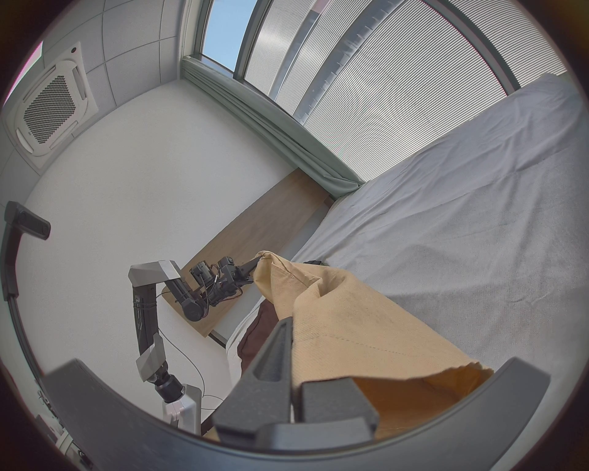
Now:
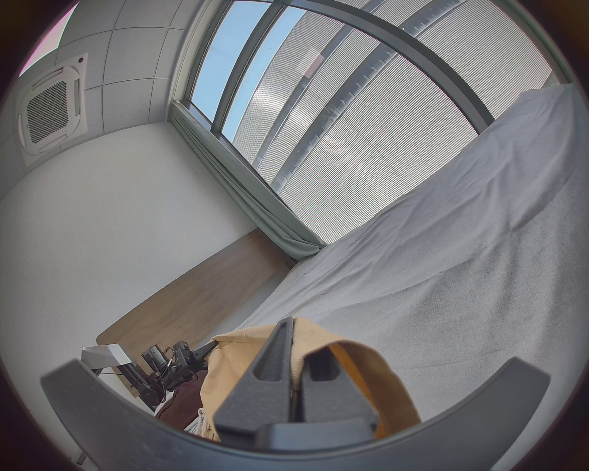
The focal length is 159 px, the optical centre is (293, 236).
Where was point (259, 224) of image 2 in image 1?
[300, 165]
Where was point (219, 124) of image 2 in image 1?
[241, 71]
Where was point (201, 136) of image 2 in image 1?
[226, 85]
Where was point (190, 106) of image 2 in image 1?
[203, 58]
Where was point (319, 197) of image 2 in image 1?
[358, 137]
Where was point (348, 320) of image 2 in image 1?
[413, 223]
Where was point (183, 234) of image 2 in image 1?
[229, 181]
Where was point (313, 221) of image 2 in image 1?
[351, 160]
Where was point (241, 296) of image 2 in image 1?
[291, 231]
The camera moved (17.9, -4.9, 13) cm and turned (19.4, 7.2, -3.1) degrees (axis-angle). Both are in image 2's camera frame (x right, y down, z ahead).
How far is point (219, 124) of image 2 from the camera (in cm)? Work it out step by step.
In image 1: (241, 71)
Lens distortion: too large to triangulate
Depth ≈ 133.2 cm
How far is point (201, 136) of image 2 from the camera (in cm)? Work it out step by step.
In image 1: (226, 85)
Lens distortion: too large to triangulate
Depth ≈ 125.1 cm
